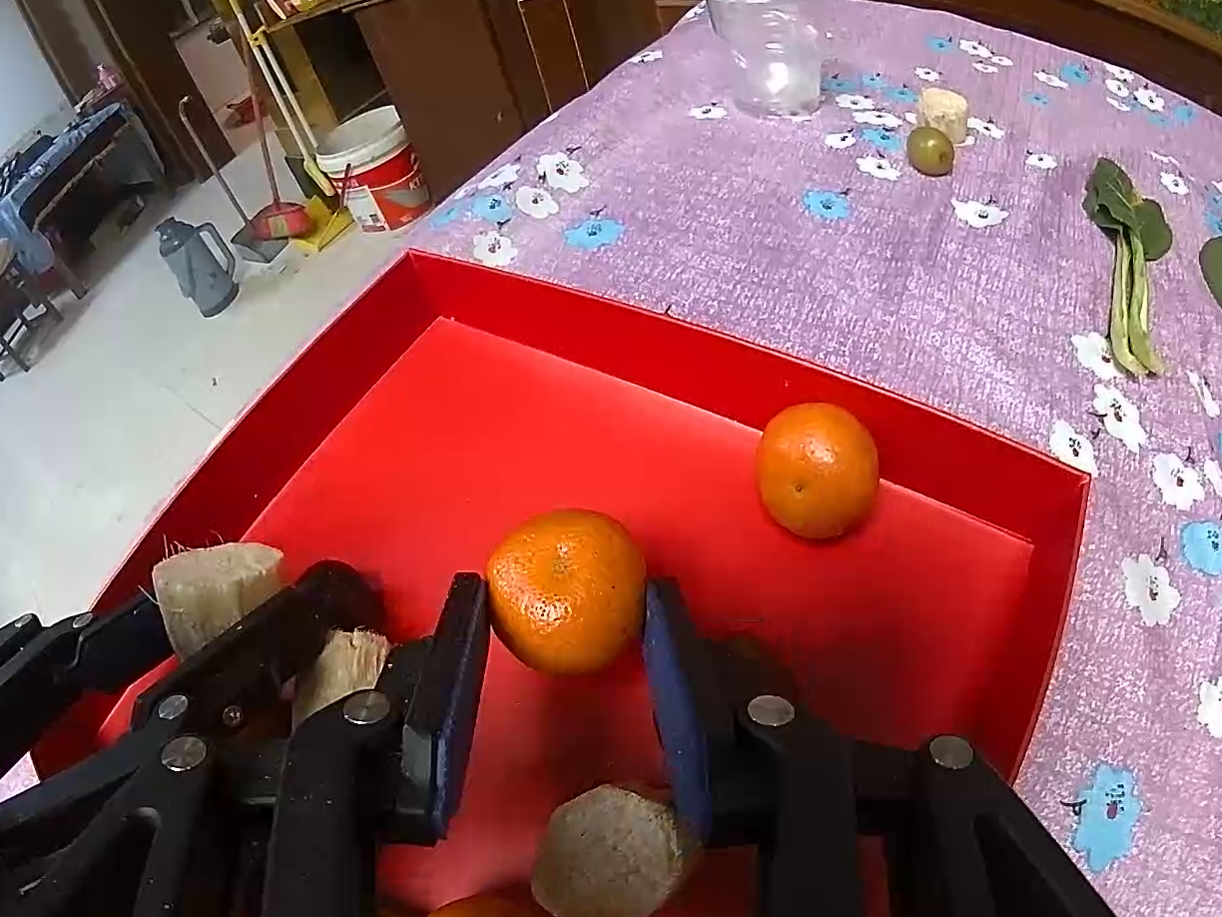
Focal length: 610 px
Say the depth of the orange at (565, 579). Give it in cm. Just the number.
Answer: 11.1
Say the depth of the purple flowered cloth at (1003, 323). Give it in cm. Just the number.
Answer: 17.6
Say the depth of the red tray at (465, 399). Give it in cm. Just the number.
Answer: 21.1
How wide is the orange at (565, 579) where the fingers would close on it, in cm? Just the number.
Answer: 2.9
